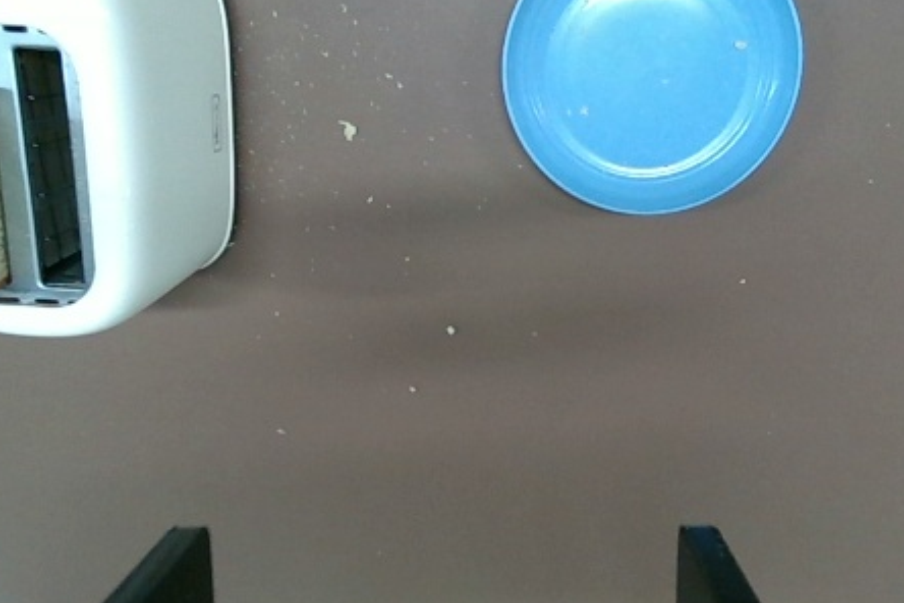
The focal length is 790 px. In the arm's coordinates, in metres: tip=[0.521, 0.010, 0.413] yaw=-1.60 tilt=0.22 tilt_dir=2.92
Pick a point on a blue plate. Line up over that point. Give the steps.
Blue plate: at (656, 37)
Where the gripper would land: (507, 153)
Gap right in the image ≈ 0.103 m
Gap up in the image ≈ 0.079 m
Image right, in the arm's axes = (cos(yaw), sin(yaw)) = (cos(-1.60), sin(-1.60)) = (-0.029, -1.000)
Image up, in the arm's axes = (-sin(yaw), cos(yaw)) = (1.000, -0.029)
Move = gap right × image right + gap up × image up = 0.103 × (-0.029, -1.000) + 0.079 × (1.000, -0.029) = (0.076, -0.105) m
Target = tip + move = (0.521, 0.010) + (0.076, -0.105) = (0.597, -0.095) m
Distance to move = √(0.076² + (-0.105)²) = 0.130 m
Lined up before moving (within 0.02 m)? 0.130 ≥ 0.02, so no
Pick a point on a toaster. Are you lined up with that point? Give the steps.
Toaster: at (90, 23)
Where the gripper would land: (507, 153)
Gap right in the image ≈ -0.202 m
Gap up in the image ≈ 0.101 m
Image right, in the arm's axes = (cos(yaw), sin(yaw)) = (cos(-1.60), sin(-1.60)) = (-0.029, -1.000)
Image up, in the arm's axes = (-sin(yaw), cos(yaw)) = (1.000, -0.029)
Move = gap right × image right + gap up × image up = -0.202 × (-0.029, -1.000) + 0.101 × (1.000, -0.029) = (0.107, 0.199) m
Target = tip + move = (0.521, 0.010) + (0.107, 0.199) = (0.628, 0.209) m
Distance to move = √(0.107² + 0.199²) = 0.226 m
Lined up (within 0.02 m)? 0.226 ≥ 0.02, so no
